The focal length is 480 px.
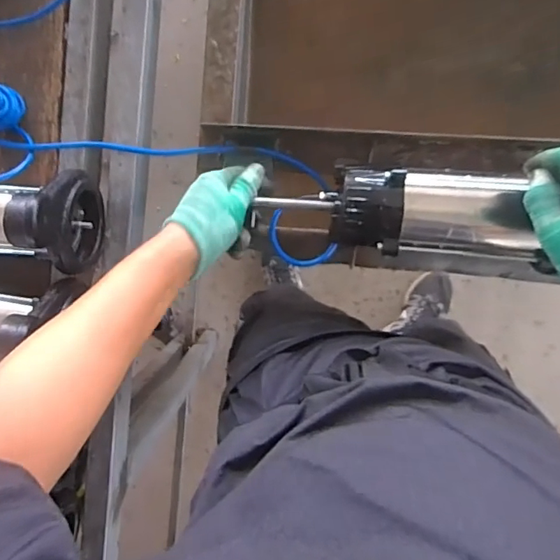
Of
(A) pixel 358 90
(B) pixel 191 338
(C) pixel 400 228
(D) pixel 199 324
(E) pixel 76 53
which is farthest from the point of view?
(D) pixel 199 324

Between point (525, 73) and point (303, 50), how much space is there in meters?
0.330

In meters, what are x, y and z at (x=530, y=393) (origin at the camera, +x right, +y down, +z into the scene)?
(0.627, 0.273, 1.374)

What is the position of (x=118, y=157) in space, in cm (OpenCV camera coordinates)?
(-20.9, -15.9, 57.9)

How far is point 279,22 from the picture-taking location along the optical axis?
29.79 inches

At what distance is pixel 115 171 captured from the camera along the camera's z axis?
580 mm

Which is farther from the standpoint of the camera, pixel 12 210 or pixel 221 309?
pixel 221 309

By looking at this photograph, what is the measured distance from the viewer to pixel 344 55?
2.504 ft

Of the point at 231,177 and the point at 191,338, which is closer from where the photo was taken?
the point at 231,177

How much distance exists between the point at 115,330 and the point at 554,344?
50.06 inches

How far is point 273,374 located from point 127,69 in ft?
1.336

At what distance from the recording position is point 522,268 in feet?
1.871

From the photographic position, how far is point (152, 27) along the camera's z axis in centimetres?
56.8

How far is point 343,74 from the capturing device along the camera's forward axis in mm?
777

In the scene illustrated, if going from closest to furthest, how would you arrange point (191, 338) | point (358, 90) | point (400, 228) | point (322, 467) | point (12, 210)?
point (322, 467)
point (12, 210)
point (400, 228)
point (358, 90)
point (191, 338)

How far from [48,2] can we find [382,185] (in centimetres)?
48.0

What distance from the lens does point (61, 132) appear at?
573 millimetres

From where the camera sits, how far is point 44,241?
46.3 cm

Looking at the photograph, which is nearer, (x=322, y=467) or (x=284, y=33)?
(x=322, y=467)

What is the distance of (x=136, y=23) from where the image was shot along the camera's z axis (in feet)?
1.791

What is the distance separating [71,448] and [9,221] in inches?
8.65

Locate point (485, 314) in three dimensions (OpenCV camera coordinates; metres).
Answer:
(0.541, 0.077, 1.401)

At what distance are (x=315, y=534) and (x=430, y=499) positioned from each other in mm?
82
